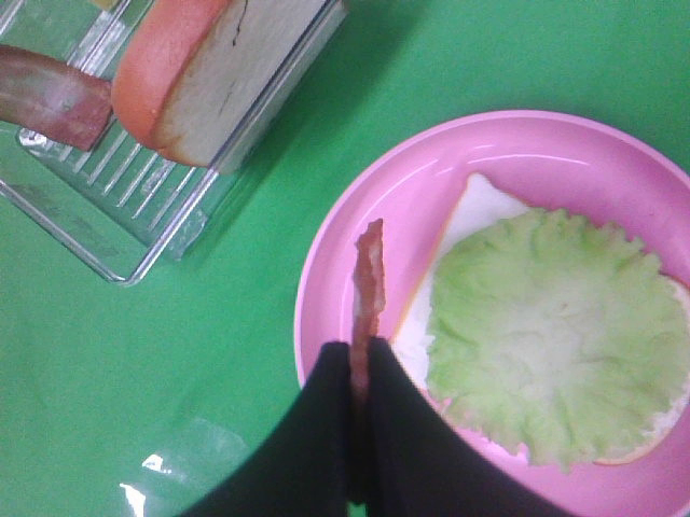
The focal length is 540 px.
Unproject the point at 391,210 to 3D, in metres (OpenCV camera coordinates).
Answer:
(0.024, -0.015, 0.270)

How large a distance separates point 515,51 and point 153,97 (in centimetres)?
18.7

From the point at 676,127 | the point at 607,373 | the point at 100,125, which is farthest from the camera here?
the point at 100,125

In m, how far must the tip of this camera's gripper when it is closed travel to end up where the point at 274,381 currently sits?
0.180

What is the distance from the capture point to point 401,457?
7.4cm

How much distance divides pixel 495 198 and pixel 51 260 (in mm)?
242

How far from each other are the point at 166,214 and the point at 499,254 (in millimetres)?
175

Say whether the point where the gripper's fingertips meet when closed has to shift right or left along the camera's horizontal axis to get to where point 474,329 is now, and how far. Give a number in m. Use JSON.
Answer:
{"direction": "right", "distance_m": 0.060}

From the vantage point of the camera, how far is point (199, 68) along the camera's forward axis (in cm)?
16.7

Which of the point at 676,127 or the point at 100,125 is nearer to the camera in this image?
the point at 676,127

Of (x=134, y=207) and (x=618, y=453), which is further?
(x=134, y=207)

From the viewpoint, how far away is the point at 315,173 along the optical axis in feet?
0.934

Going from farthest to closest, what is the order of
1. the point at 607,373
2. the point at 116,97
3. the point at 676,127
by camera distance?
the point at 676,127, the point at 607,373, the point at 116,97

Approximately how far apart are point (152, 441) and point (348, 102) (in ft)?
0.699

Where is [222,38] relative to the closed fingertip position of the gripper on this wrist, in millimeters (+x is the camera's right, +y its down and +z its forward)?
(-38, -93, 47)

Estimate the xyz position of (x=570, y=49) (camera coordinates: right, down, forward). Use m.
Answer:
(0.112, -0.094, 0.269)

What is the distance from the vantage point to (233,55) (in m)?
0.183

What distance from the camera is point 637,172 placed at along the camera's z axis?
0.814 ft

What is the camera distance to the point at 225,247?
0.291 meters

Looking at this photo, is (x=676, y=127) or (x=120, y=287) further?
(x=120, y=287)

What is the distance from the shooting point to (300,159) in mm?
285

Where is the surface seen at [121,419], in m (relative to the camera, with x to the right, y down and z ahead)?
(-0.124, 0.100, 0.302)

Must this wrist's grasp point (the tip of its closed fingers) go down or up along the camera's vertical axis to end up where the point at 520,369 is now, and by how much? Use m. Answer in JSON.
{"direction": "down", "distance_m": 0.029}

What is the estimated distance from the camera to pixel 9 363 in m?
0.309

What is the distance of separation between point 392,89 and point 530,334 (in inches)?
5.45

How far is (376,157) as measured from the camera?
28.1 cm

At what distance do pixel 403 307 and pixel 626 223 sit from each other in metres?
0.113
